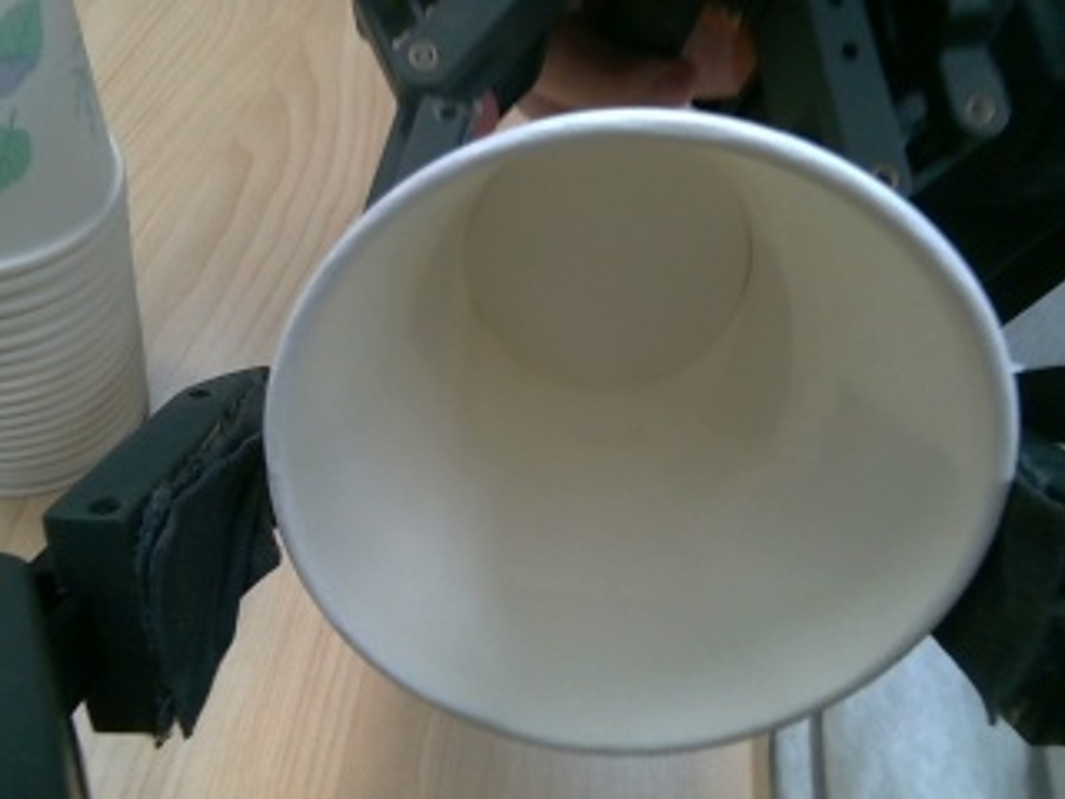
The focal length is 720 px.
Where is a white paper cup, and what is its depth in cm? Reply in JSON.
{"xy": [640, 411], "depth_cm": 13.0}
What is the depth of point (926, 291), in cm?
6.9
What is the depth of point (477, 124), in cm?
11.0
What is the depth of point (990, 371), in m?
0.068
